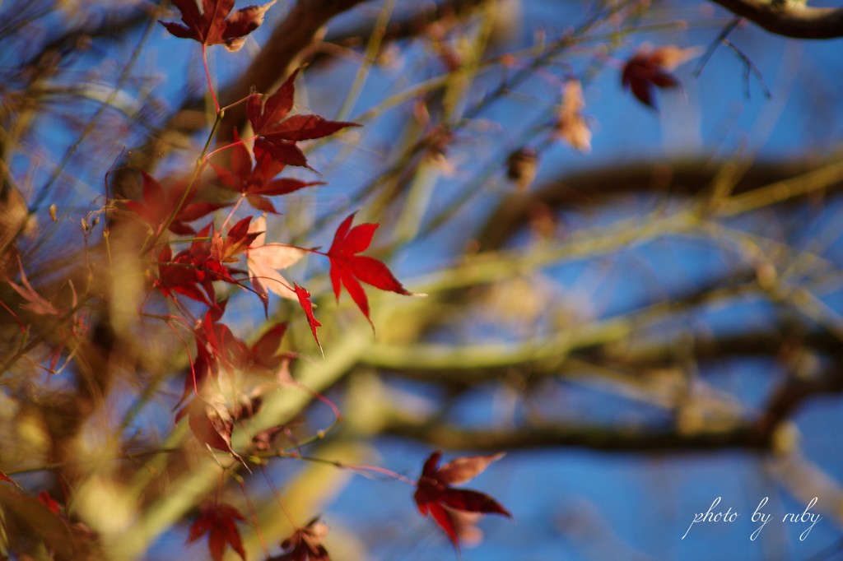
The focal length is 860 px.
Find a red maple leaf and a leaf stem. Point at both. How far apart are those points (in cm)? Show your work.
Red maple leaf: pixel (286, 126), depth ≈ 37.2 cm
Leaf stem: pixel (209, 79), depth ≈ 40.3 cm
Difference in the image plane ≈ 4.9 cm
Depth difference = 40.3 − 37.2 = 3.1 cm
Straight-line distance = √(difference in the image plane² + depth difference²) = √(4.9² + 3.1²) = 5.8 cm
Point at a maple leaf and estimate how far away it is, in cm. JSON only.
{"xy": [358, 265], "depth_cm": 39.0}
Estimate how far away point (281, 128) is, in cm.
37.3
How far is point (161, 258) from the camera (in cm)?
39.6
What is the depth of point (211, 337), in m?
0.394
